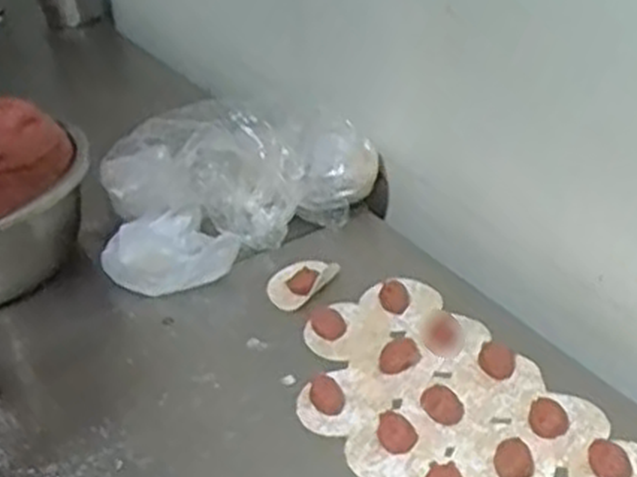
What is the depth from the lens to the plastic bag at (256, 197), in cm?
97.8
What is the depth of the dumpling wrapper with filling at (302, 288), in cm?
92.8
